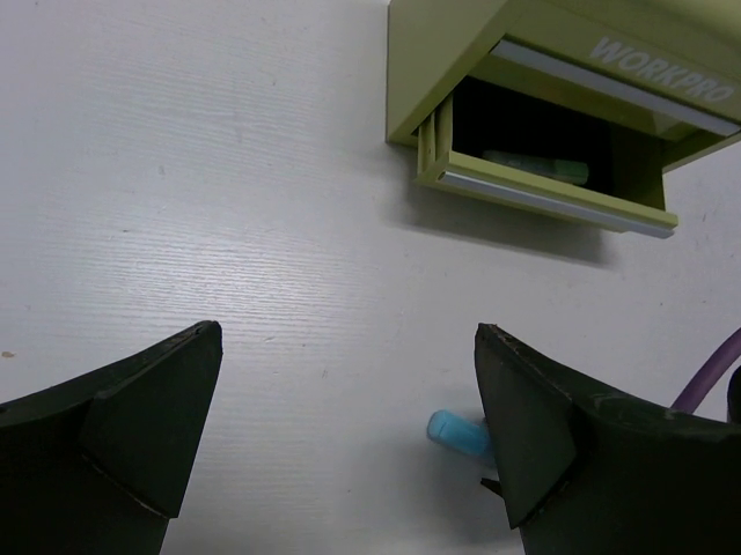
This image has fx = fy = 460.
lateral correction for the drawer at [484, 118] - Right
